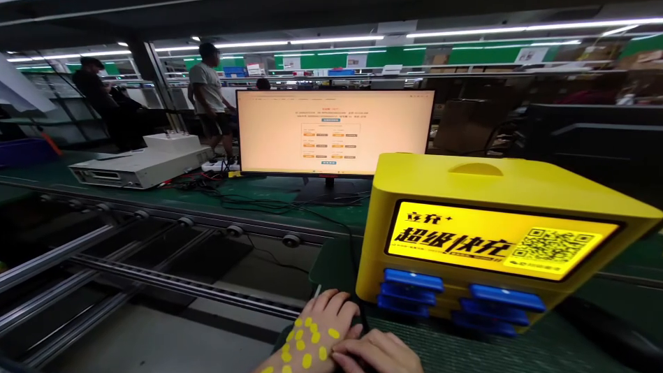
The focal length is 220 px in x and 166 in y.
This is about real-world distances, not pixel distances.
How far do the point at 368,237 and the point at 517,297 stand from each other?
0.18 meters

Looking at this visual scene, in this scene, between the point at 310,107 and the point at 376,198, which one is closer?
the point at 376,198

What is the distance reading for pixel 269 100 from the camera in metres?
0.60

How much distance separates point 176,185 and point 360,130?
2.162ft

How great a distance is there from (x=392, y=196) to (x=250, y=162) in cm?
54.4

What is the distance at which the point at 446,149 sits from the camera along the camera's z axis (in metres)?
2.11

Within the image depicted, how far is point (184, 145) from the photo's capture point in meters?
0.88

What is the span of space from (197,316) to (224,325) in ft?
0.43

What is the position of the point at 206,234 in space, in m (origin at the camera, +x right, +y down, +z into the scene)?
(-0.728, 0.368, 1.260)

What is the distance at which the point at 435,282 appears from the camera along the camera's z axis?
286 mm

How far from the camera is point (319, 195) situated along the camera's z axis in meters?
0.71

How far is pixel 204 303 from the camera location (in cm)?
94.5

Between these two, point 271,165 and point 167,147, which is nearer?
point 271,165

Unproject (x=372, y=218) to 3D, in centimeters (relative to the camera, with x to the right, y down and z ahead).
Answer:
(4.8, 5.1, 27.0)

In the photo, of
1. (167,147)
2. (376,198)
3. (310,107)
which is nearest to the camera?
(376,198)

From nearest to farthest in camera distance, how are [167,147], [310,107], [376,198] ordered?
[376,198], [310,107], [167,147]

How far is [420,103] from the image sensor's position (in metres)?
0.59

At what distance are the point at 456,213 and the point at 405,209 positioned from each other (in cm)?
4.8

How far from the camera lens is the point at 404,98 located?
592 millimetres

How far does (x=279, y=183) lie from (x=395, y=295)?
61.1cm

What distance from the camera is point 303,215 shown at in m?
0.60

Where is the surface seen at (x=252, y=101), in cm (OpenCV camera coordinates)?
(-22.1, -31.7, 60.5)
